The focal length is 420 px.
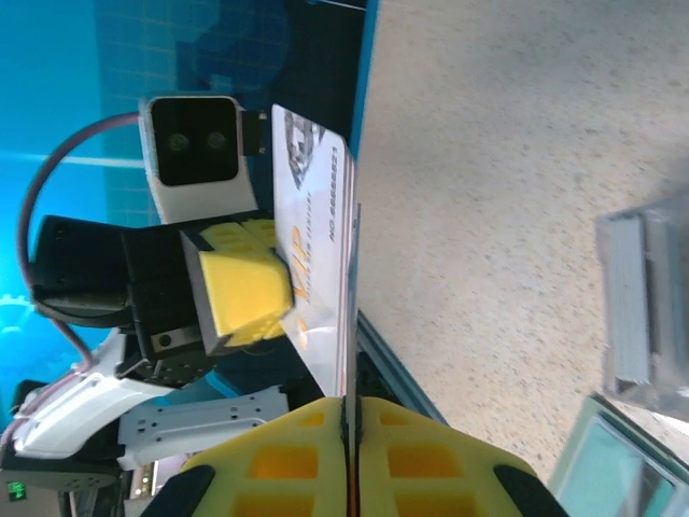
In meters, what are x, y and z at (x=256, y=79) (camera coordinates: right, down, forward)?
(-0.150, -0.309, 0.705)

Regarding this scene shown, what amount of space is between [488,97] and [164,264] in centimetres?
34.0

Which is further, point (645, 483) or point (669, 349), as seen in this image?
point (645, 483)

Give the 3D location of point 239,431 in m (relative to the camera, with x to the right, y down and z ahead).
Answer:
(-0.127, 0.201, 0.502)

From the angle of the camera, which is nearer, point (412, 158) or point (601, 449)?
point (601, 449)

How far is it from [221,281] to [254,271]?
0.048 feet

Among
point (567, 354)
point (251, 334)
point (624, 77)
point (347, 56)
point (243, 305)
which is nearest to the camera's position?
point (243, 305)

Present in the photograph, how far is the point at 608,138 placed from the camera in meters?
0.28

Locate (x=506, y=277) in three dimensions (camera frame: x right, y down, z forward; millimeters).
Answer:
(145, 13, 379)

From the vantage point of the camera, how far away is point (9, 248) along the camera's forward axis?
67.8 cm

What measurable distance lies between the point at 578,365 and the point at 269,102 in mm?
624

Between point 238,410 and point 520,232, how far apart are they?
0.39 meters

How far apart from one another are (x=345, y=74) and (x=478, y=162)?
1.401 ft

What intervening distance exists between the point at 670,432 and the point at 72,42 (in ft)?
2.66

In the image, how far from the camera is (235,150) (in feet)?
0.70

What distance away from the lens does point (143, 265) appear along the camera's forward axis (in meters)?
0.20

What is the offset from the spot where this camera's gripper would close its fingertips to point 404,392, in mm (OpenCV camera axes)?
(76, 138, 468)

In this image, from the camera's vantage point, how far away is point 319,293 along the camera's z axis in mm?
131

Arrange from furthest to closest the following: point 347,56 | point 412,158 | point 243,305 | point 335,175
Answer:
point 347,56
point 412,158
point 243,305
point 335,175

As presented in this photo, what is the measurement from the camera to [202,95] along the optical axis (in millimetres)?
199

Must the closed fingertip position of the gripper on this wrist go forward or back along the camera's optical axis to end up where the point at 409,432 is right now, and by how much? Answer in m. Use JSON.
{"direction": "back", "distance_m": 0.021}

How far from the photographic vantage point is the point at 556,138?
327 mm

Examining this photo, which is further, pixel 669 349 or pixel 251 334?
pixel 669 349

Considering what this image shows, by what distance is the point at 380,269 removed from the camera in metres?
0.63

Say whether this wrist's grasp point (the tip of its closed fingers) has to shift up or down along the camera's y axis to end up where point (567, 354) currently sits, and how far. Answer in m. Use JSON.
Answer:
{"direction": "down", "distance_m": 0.035}

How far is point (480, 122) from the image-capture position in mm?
414

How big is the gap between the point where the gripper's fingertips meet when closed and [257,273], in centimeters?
7.7
